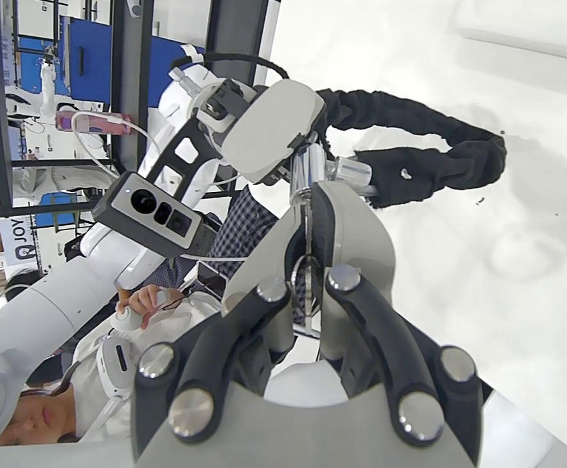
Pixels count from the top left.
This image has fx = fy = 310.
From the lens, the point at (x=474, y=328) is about 14.9 in away.
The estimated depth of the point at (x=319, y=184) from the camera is 4.7 in.
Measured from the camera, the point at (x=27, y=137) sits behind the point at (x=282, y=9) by 125.7 in.
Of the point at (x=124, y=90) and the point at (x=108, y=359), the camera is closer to the point at (x=108, y=359).
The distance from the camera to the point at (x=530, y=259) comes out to 12.4 in.
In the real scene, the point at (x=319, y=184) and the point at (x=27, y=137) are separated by 193.2 in, point to point.
